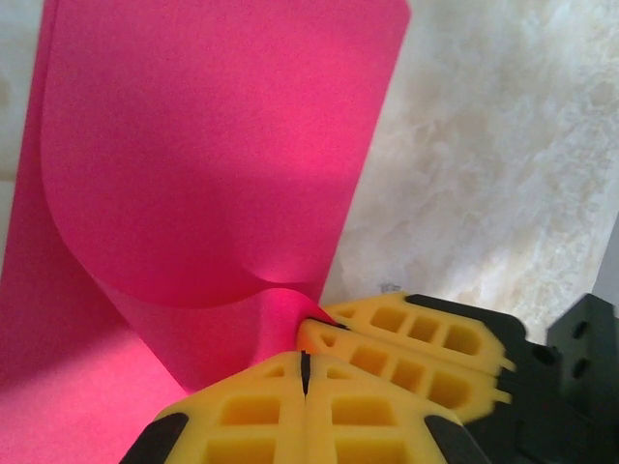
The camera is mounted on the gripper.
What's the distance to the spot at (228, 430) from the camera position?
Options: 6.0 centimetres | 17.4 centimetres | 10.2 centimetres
6.0 centimetres
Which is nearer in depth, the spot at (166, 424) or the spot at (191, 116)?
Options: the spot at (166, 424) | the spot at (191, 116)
the spot at (166, 424)
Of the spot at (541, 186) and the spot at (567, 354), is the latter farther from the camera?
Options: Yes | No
No
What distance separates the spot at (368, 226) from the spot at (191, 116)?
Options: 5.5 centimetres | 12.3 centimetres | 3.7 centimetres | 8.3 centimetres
8.3 centimetres
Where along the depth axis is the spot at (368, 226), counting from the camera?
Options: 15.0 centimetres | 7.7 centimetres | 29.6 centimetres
15.0 centimetres
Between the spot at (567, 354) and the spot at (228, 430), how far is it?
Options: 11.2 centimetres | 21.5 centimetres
11.2 centimetres
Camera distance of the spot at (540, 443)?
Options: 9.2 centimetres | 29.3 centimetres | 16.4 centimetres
9.2 centimetres
